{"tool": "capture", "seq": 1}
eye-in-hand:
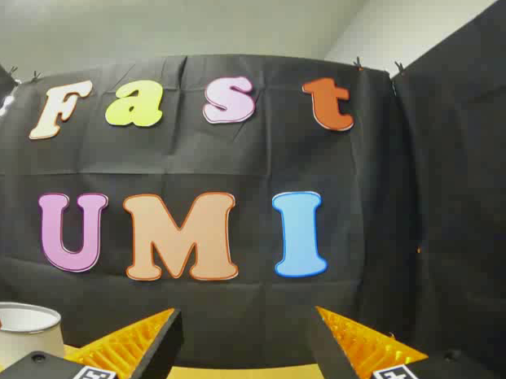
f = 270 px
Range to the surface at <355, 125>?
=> 950 millimeters
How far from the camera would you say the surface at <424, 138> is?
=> 913 millimeters
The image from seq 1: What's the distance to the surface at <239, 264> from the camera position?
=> 710 millimeters
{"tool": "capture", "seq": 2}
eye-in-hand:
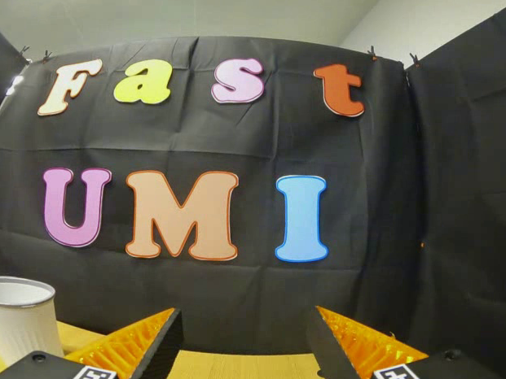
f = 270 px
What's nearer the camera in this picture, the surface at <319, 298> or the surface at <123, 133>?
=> the surface at <319, 298>
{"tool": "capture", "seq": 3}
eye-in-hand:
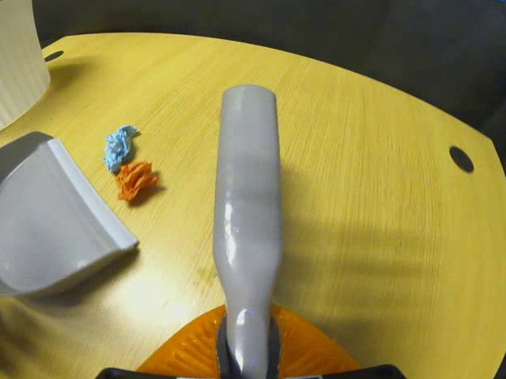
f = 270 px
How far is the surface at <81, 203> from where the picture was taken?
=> 208 millimeters
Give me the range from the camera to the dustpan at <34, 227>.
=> 191 millimeters
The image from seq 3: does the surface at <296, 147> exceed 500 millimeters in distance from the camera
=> no
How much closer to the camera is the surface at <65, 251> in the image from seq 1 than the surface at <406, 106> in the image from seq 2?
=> 293 millimeters
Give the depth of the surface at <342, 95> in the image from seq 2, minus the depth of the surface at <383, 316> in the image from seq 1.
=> 229 millimeters
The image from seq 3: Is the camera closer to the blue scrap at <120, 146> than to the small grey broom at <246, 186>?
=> no
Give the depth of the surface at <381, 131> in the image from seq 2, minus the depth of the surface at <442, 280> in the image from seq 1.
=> 195 millimeters
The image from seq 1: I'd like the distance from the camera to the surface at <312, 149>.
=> 875 millimeters
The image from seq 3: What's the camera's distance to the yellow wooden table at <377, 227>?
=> 212 millimeters
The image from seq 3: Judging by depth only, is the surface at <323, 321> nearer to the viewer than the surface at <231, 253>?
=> no
